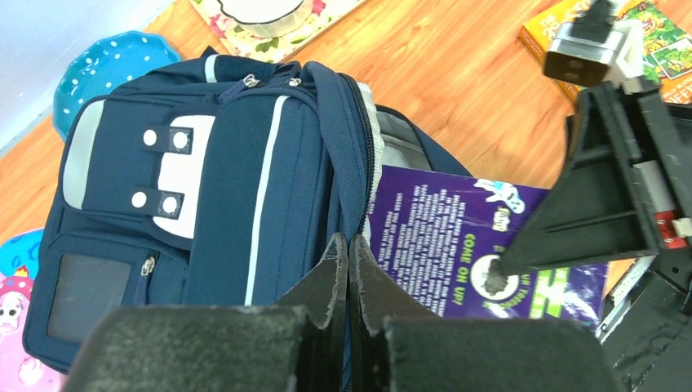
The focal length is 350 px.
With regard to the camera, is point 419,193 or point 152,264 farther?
point 152,264

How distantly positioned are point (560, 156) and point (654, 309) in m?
0.180

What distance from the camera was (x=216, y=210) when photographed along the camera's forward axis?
20.4cm

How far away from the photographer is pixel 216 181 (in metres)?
0.207

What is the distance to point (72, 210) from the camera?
1.102 ft

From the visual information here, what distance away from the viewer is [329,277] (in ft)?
0.313

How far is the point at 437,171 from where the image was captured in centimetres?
30.2

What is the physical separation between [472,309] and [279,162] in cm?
15.9

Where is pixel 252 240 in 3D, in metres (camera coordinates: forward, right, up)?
(0.196, -0.055, -0.023)

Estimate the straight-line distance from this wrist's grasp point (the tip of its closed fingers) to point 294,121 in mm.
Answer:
81

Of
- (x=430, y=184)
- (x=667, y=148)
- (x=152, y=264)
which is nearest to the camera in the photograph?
(x=667, y=148)

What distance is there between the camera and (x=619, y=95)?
7.67 inches

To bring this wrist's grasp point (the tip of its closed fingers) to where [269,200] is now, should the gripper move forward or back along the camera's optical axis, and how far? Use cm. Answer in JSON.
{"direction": "forward", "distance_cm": 4.5}

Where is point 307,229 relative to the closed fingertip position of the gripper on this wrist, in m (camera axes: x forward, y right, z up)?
(0.037, -0.022, 0.002)

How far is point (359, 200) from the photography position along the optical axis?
0.148 meters

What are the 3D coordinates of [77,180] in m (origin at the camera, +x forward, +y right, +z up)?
(0.329, -0.259, 0.017)

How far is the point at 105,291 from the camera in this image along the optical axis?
32.6cm

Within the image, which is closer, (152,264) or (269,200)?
(269,200)

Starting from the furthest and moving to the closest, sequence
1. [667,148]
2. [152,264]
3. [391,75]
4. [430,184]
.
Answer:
[391,75]
[152,264]
[430,184]
[667,148]

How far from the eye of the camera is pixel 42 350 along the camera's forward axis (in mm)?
319

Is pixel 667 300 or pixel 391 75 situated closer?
pixel 667 300

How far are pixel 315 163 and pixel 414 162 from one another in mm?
141

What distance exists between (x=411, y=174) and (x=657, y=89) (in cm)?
14.7

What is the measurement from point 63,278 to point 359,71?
0.399m

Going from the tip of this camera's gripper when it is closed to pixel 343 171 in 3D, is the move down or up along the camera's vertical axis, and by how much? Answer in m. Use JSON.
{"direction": "up", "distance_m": 0.030}

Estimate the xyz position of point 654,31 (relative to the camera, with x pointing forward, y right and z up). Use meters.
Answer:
(0.393, 0.341, 0.189)

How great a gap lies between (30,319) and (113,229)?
109 millimetres
